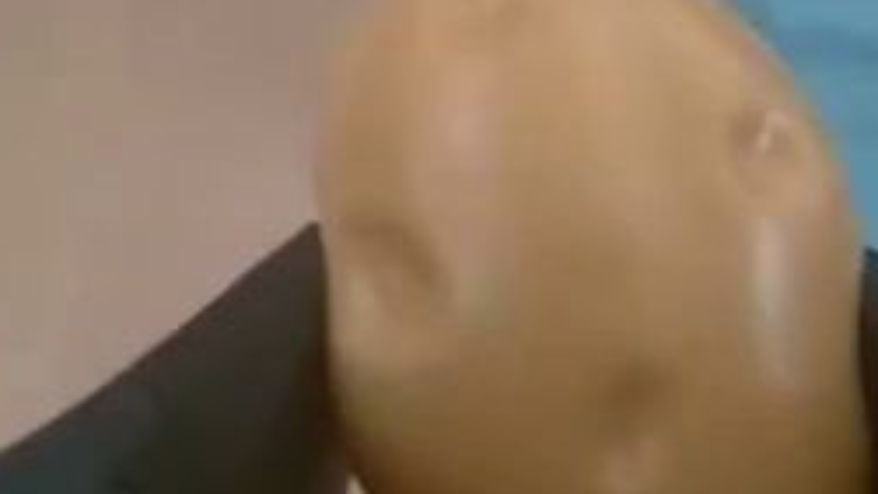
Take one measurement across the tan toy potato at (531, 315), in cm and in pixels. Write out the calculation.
True span ≈ 4.0 cm
Opposite edges: (330, 324), (858, 303)
Apparent span = √((858 - 330)² + (324 - 303)²) = 528 px
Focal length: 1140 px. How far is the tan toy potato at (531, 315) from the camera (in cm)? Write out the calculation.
Depth = focal length × true span / apparent span = 1140 × 4.0 / 528 = 8.6 cm
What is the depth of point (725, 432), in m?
0.079
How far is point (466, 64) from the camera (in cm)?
8.5
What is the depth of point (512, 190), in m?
0.080
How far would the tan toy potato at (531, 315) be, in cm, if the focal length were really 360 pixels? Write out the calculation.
Depth = focal length × true span / apparent span = 360 × 4.0 / 528 = 2.7 cm
